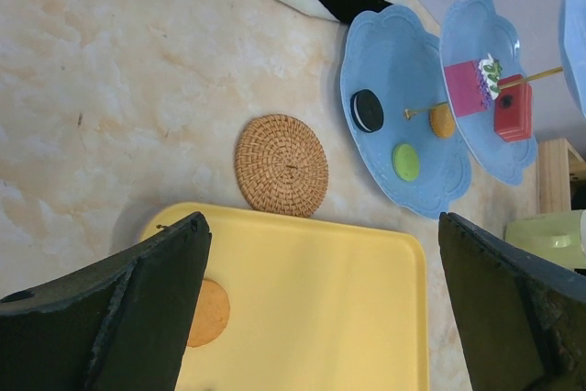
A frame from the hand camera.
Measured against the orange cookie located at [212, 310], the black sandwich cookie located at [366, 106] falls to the right in the image.
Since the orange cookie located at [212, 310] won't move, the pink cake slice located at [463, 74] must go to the left in the image to meet it.
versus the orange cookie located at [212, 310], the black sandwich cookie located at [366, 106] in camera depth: farther
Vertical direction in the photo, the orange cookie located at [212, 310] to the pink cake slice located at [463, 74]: up.
